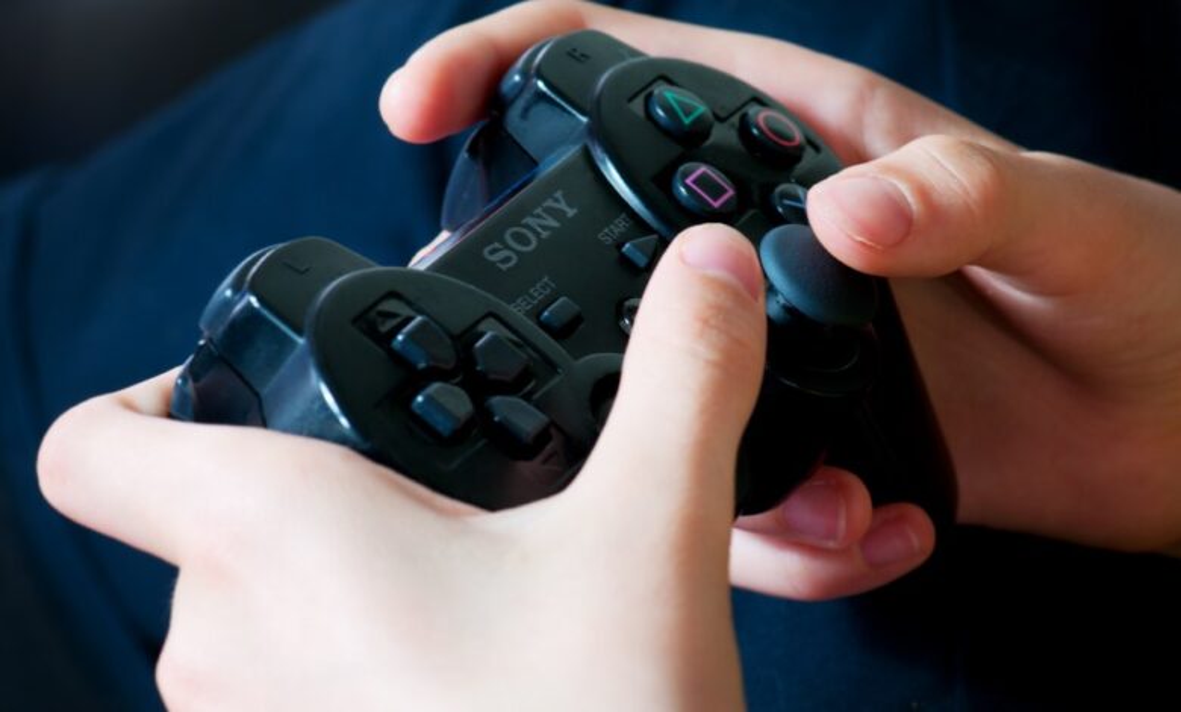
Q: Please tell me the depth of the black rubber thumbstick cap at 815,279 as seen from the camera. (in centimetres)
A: ~32.8 cm
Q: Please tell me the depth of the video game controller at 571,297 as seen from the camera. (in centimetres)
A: ~33.0 cm
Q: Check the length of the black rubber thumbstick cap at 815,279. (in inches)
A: ~0.9 in
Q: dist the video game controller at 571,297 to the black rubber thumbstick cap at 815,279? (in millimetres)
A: ~40 mm
